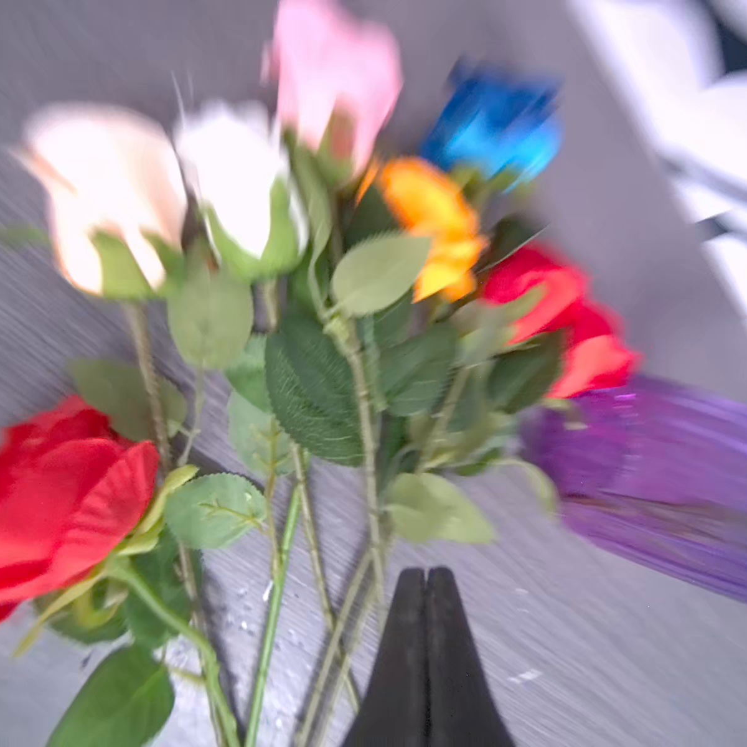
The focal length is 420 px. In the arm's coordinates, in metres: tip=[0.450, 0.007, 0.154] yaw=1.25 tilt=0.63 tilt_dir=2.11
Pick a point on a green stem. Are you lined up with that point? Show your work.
Green stem: at (122, 571)
Spot straight below the gripper: (308, 465)
Gap right in the picture ≈ -0.075 m
Gap up in the picture ≈ -0.027 m
Picture right, in the arm's axes = (cos(yaw), sin(yaw)) = (cos(1.25), sin(1.25)) = (0.315, 0.949)
Picture up, in the arm's axes = (-sin(yaw), cos(yaw)) = (-0.949, 0.315)
Move = gap right * picture right + gap up * picture up = -0.075 * (0.315, 0.949) + (-0.027) * (-0.949, 0.315) = (0.002, -0.080) m
Goal = tip + move = (0.450, 0.007) + (0.002, -0.080) = (0.452, -0.073) m
Length of the move = sqrt(0.002^2 + (-0.080)^2) = 0.080 m
Lined up (within 0.02 m)? 0.080 >= 0.02, so no
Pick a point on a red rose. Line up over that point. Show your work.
Red rose: at (30, 512)
Spot straight below the gripper: (308, 465)
Gap right in the picture ≈ -0.093 m
Gap up in the picture ≈ 0.007 m, ignoring height (the point only appears below the landing spot because of the viewpoint)
Picture right, in the arm's axes = (cos(yaw), sin(yaw)) = (cos(1.25), sin(1.25)) = (0.315, 0.949)
Picture up, in the arm's axes = (-sin(yaw), cos(yaw)) = (-0.949, 0.315)
Move = gap right * picture right + gap up * picture up = -0.093 * (0.315, 0.949) + 0.007 * (-0.949, 0.315) = (-0.036, -0.086) m
Goal = tip + move = (0.450, 0.007) + (-0.036, -0.086) = (0.414, -0.079) m
Length of the move = sqrt((-0.036)^2 + (-0.086)^2) = 0.093 m
Lined up before moving (within 0.02 m)? 0.093 >= 0.02, so no
